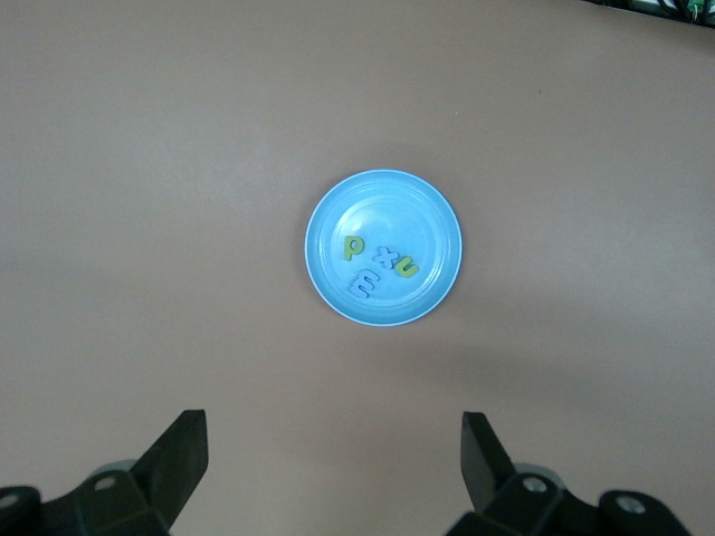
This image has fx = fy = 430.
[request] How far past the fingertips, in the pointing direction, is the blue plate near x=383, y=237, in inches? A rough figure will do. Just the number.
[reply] 16
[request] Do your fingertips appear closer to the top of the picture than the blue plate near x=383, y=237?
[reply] no
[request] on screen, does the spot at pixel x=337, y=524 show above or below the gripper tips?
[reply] below
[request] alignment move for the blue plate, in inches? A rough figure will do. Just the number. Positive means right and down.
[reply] [2, -3]
